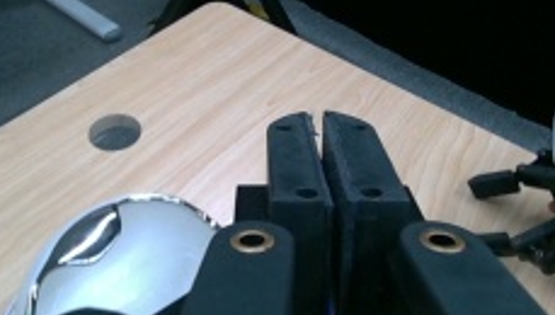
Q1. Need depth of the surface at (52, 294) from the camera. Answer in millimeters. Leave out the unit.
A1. 287

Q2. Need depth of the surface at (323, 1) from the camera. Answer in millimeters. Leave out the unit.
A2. 1585

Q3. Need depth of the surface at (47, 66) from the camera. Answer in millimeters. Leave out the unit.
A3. 1507

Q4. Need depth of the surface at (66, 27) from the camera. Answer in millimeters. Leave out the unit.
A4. 1638

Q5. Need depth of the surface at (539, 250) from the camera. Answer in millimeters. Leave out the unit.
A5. 394

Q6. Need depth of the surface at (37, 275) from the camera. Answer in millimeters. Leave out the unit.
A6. 278

